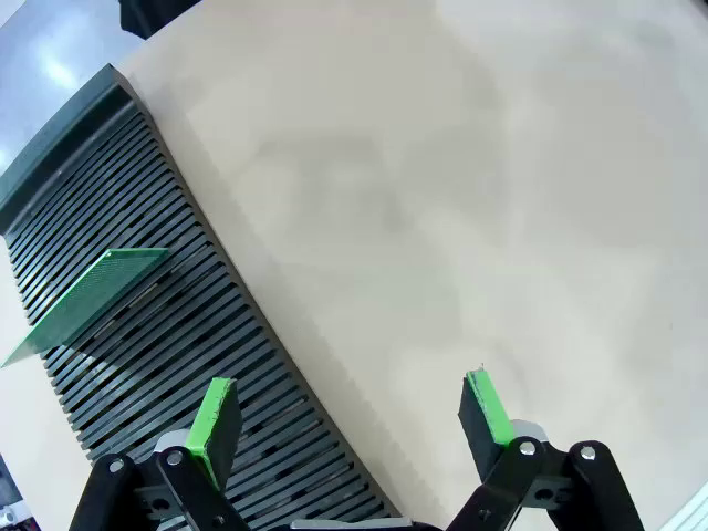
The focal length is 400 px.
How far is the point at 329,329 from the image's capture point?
0.247m

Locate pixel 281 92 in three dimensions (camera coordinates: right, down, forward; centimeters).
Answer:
(-5.3, -13.2, 27.3)

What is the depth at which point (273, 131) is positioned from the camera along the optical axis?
26.9cm

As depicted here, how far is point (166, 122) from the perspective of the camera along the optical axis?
281mm

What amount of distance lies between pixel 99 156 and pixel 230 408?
0.806 ft

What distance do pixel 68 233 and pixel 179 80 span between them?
0.153m

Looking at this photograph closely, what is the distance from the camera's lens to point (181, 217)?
9.59 inches

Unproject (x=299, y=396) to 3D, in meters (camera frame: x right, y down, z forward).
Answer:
(-0.031, 0.073, 0.224)

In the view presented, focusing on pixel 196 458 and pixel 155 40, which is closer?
pixel 196 458

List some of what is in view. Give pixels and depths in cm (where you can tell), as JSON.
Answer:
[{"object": "PCB", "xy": [94, 292]}, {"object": "black slotted rack", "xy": [211, 333], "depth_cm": 23.5}, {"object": "bare counter", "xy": [476, 199], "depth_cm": 24.8}]

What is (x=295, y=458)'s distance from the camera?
216mm

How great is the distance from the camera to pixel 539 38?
0.851ft

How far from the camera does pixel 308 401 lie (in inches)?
8.86

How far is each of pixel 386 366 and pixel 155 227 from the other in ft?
0.577

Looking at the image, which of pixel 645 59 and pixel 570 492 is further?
pixel 645 59

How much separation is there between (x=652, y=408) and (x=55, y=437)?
17.95 inches

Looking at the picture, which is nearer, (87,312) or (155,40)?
(87,312)

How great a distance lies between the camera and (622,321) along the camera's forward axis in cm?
22.7
